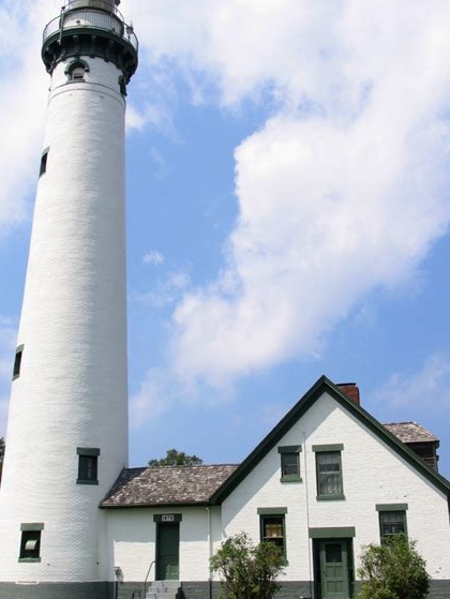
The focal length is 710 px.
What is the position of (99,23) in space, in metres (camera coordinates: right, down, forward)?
(-5.56, -12.21, 31.05)

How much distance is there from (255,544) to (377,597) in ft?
20.1

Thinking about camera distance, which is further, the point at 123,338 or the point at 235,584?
the point at 123,338

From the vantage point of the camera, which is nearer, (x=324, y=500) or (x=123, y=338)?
(x=324, y=500)

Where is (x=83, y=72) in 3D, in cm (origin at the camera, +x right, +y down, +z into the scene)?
(-609, -975, 3018)

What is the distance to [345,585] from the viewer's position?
892 inches

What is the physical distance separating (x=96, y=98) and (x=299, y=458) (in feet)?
56.1

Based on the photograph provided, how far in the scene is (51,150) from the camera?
29.2m

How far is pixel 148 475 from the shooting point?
88.4ft

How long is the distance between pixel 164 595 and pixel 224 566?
16.2ft

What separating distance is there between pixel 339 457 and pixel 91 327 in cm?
1035

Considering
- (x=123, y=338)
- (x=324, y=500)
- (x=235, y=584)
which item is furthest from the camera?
(x=123, y=338)

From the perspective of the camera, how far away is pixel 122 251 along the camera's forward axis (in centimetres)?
2916

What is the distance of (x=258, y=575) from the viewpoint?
19.6 metres

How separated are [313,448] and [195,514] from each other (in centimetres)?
486

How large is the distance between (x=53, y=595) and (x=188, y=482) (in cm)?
594

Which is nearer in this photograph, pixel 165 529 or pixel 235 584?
pixel 235 584

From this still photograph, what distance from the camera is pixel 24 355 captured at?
26816mm

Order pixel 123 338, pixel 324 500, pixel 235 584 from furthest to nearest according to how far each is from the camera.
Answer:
pixel 123 338 → pixel 324 500 → pixel 235 584

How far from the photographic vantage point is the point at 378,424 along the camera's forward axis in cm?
2319

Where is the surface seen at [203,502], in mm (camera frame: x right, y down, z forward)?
(-762, 7014, 24515)

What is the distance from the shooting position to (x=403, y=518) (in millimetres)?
22451

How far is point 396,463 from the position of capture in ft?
75.2
